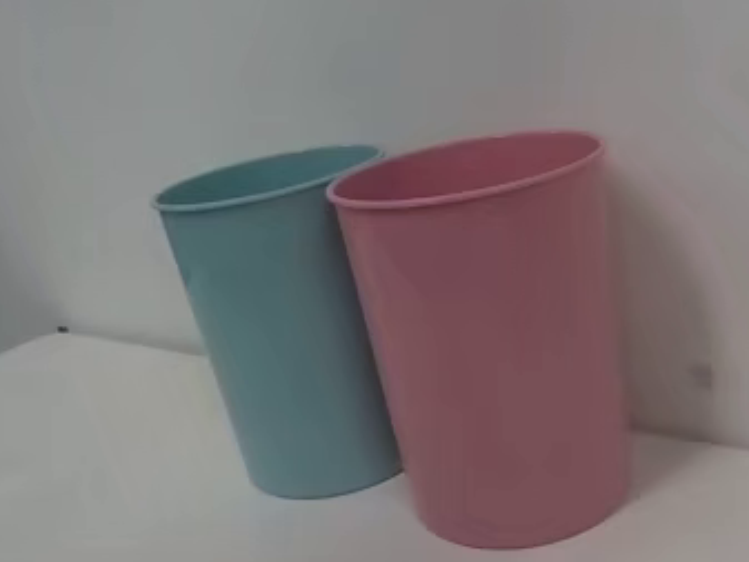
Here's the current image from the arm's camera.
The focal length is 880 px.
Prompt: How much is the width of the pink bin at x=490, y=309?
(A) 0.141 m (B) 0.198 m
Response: A

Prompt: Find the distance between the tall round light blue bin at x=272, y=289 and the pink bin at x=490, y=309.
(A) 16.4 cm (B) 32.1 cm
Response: A

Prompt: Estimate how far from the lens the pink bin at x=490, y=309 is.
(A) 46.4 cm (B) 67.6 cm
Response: A

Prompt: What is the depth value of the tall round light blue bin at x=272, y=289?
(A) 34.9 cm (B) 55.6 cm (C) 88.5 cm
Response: B

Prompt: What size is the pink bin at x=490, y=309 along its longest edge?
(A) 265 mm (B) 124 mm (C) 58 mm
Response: A

